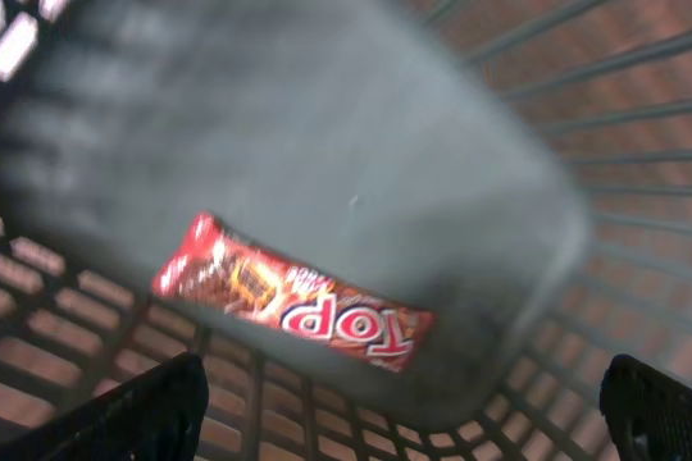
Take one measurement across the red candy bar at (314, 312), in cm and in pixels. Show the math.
True size ≈ 17.2 cm
Endpoints: (176, 251), (412, 356)
Size in the image = √((412 − 176)² + (356 − 251)²) = 258 px
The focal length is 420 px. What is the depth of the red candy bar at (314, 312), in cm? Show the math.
Distance = focal length × true size ÷ size in the image = 420 × 17.2 ÷ 258 = 28.0 cm
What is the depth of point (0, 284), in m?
0.18
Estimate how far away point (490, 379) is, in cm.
33.4
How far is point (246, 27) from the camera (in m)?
0.24
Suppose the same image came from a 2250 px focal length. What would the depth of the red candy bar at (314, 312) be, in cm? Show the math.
Distance = focal length × true size ÷ size in the image = 2250 × 17.2 ÷ 258 = 150.0 cm
